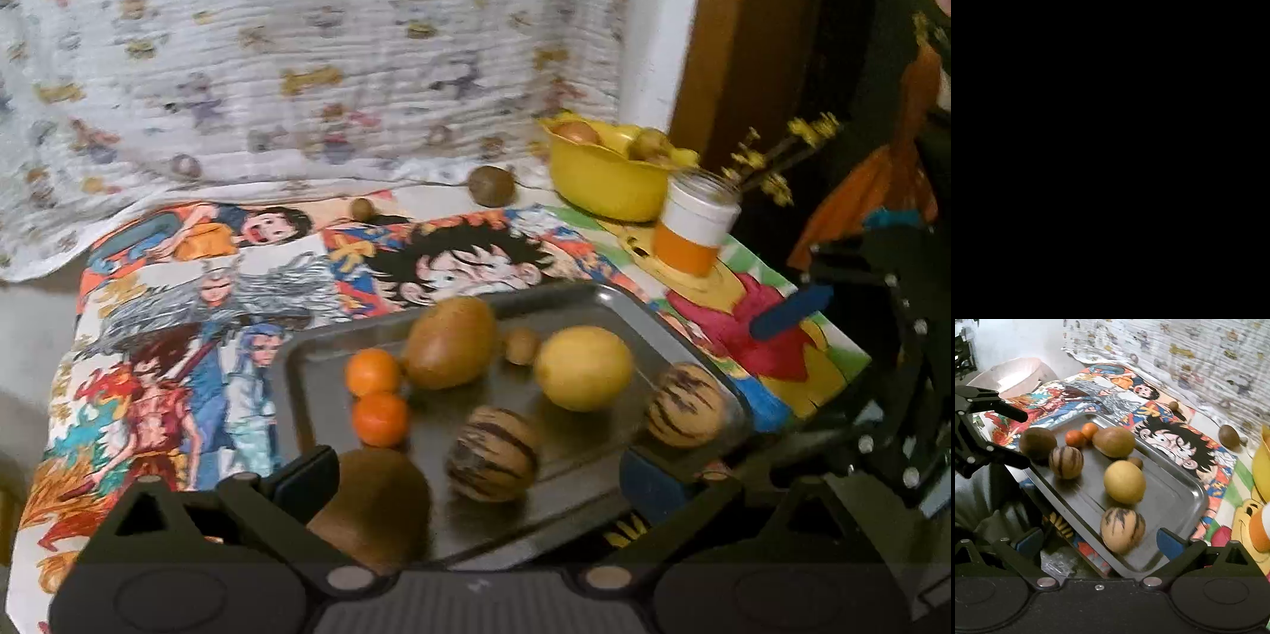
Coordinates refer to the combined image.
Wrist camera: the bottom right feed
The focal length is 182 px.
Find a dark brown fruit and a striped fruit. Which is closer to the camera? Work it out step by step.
Dark brown fruit: pixel (1038, 443), depth ≈ 27.3 cm
Striped fruit: pixel (1122, 530), depth ≈ 19.2 cm
Comparison: 19.2 < 27.3
Answer: striped fruit
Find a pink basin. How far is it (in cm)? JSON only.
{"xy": [1018, 377], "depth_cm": 99.7}
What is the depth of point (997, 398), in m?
0.208
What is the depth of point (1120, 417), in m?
0.390
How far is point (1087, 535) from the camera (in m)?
0.220
